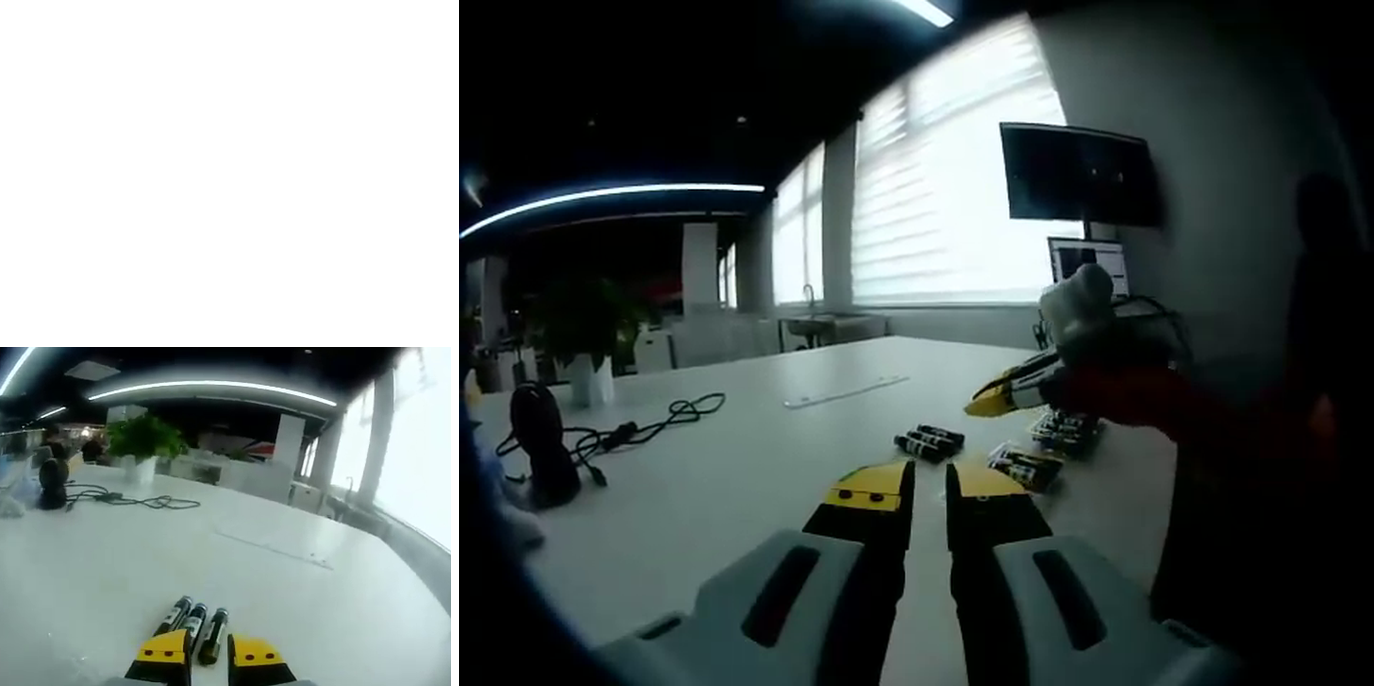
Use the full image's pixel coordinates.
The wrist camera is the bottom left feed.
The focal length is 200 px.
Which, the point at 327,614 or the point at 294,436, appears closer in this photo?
the point at 327,614

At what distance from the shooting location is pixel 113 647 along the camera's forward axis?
0.440ft

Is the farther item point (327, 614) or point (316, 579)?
point (316, 579)

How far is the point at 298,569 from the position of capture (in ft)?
1.179

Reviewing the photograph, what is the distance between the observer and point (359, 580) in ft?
1.155

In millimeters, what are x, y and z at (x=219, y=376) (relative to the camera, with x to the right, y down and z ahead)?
(-78, -2922, 3397)

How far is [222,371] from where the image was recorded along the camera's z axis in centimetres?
318.9

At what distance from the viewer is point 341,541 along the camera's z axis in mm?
602

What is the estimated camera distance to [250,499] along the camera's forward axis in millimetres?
897

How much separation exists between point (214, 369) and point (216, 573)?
416.8 centimetres

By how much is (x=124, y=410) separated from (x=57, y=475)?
5.668 metres

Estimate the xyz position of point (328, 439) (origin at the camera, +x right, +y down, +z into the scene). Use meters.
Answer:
(2.532, -1.942, 4.156)

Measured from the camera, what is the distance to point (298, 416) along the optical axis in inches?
169.75

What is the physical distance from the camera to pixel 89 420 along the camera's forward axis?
4360 mm

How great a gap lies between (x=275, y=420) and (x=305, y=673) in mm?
5469

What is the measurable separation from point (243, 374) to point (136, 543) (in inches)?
161.83

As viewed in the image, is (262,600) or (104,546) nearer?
(262,600)
